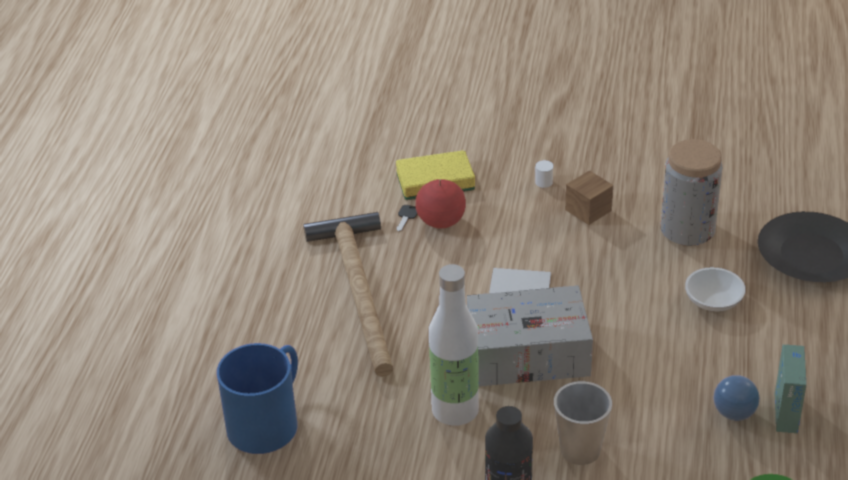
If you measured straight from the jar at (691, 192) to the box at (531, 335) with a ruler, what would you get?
about 1.1 feet
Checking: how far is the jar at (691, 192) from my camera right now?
about 7.0 feet
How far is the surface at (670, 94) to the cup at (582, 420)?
about 2.5 feet
